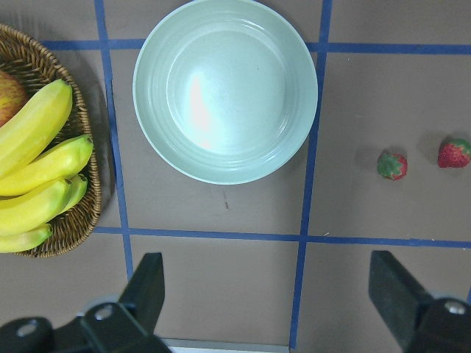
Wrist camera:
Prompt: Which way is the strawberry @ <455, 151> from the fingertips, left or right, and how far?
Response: 21.8cm right.

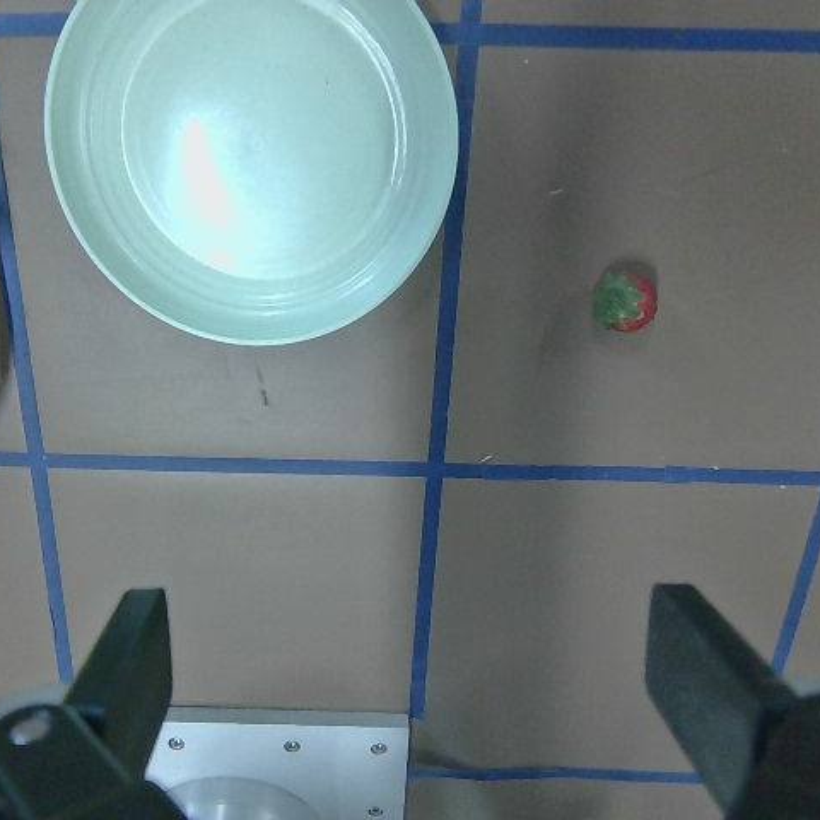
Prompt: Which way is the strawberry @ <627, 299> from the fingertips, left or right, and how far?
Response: 12.4cm right.

